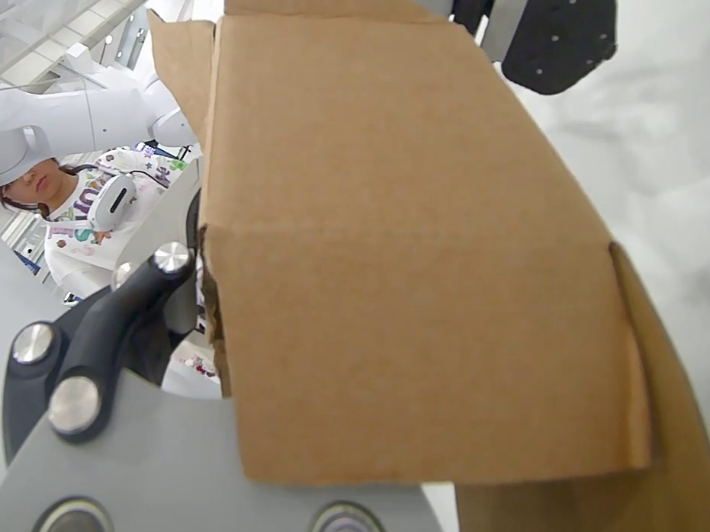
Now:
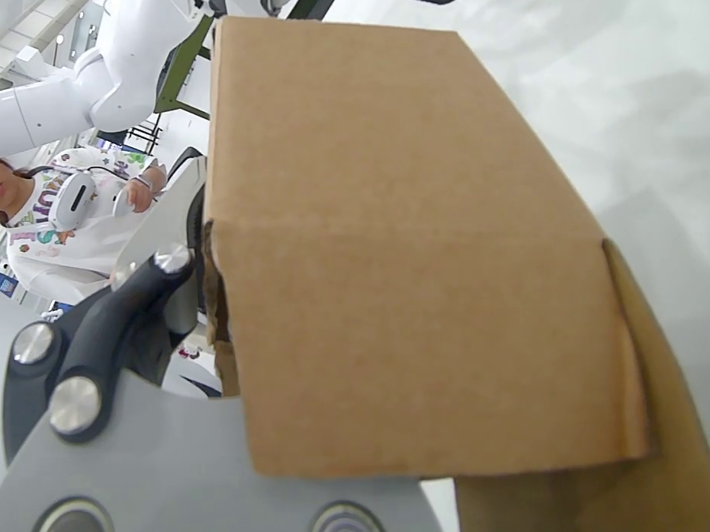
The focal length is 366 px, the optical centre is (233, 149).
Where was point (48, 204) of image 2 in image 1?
[88, 203]
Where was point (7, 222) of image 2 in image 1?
[48, 216]
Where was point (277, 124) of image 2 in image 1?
moved
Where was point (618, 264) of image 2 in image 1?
on the gripper
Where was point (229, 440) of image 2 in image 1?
on the gripper
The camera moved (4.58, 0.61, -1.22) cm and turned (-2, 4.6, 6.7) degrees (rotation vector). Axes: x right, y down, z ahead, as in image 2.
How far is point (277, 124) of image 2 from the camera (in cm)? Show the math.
Match in image 1: it moved, so can't triangulate
Estimated depth ≈ 8.7 cm
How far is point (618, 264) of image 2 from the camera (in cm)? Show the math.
Match in image 1: it moves with the camera, so can't triangulate
Estimated depth ≈ 6.2 cm
